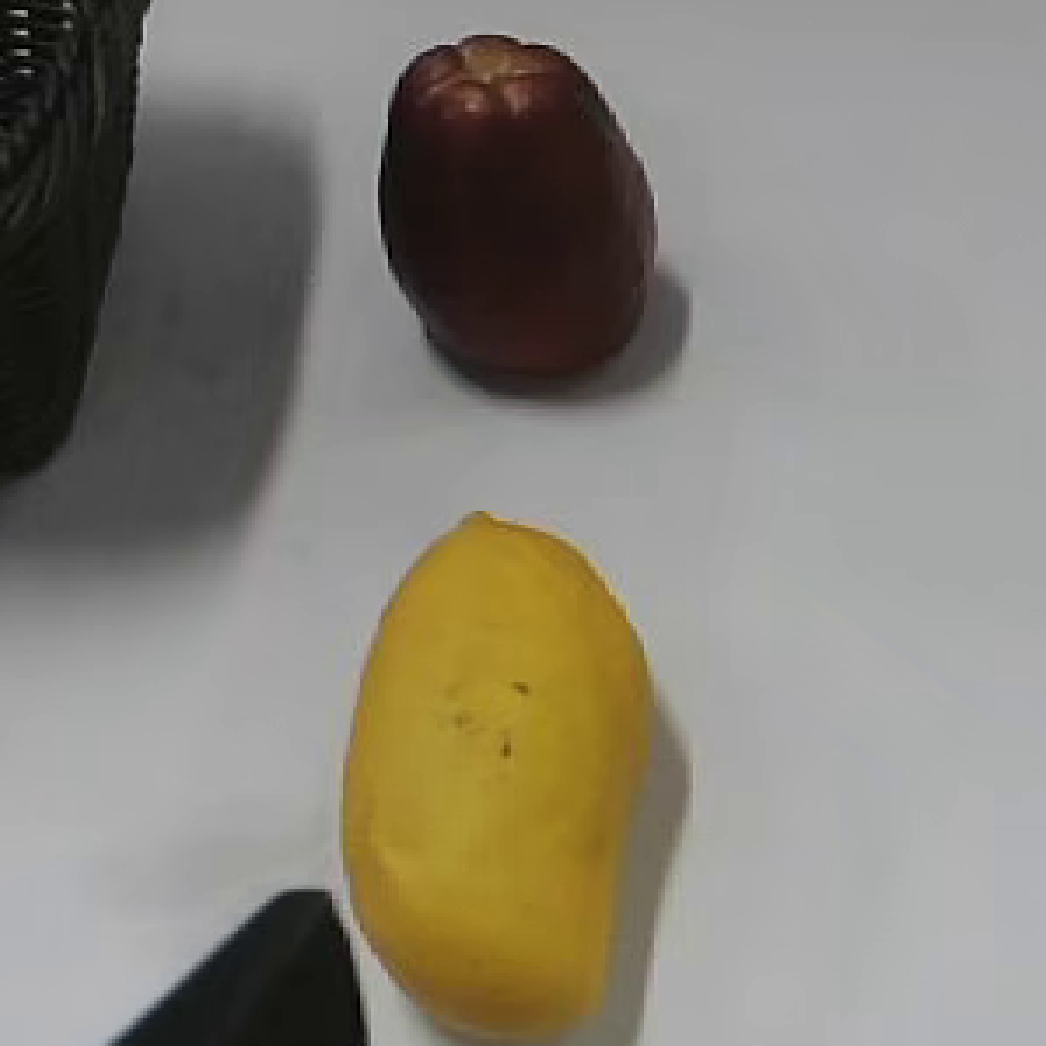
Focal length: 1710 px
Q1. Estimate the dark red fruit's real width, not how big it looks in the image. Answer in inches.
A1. The dark red fruit is approximately 2.9 inches in width.

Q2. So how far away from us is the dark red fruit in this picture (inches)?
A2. Relative to the camera, the dark red fruit sits at a depth of 17.7 inches.

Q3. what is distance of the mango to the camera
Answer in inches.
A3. The mango appears at a camera distance of 13.7 inches.

